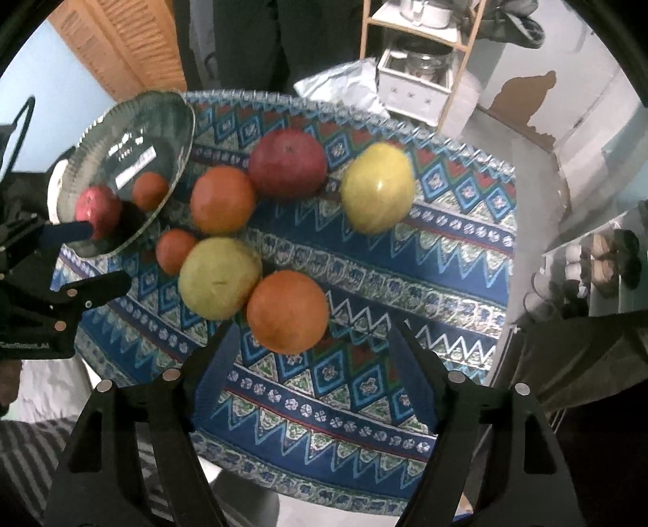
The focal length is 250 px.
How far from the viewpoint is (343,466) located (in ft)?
0.55

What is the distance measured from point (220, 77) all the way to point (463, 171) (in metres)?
0.63

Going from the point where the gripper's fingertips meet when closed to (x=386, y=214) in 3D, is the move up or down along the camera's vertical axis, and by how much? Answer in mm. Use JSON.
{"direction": "up", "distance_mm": 74}

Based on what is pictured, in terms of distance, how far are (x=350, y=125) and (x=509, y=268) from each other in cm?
22.2

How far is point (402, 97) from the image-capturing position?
0.61m

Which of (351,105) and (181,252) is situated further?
(351,105)

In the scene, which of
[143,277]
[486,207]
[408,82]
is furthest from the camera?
[408,82]

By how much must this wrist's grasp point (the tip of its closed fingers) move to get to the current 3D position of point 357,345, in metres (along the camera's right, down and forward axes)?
(0.037, 0.035, 0.077)

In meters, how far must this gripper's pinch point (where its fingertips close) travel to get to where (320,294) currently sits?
0.06

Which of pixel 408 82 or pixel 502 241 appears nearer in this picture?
pixel 502 241

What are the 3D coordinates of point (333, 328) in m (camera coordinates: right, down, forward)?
(0.018, 0.059, 0.214)

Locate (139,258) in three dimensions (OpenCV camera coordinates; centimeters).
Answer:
(-21.0, -0.5, 24.7)

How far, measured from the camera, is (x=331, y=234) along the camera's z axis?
0.779 ft

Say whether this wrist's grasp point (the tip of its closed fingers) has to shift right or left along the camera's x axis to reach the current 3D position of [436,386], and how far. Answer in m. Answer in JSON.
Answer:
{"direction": "right", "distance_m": 0.040}

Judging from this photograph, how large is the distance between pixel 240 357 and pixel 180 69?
938 mm

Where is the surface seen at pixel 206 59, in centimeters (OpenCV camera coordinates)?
(-28.7, -54.1, 45.5)

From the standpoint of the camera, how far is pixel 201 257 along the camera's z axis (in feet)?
0.59

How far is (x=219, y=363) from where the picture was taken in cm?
8.9

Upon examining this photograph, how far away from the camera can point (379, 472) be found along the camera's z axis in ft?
0.53

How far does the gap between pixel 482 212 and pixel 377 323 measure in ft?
0.51

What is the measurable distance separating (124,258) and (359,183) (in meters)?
0.29

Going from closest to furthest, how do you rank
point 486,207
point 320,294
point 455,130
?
point 320,294 < point 486,207 < point 455,130

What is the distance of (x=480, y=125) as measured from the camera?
1.10 meters

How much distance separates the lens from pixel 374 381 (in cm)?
19.4

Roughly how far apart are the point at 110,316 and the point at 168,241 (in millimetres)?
135

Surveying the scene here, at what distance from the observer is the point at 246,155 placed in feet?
0.86

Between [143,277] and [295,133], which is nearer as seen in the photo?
[295,133]
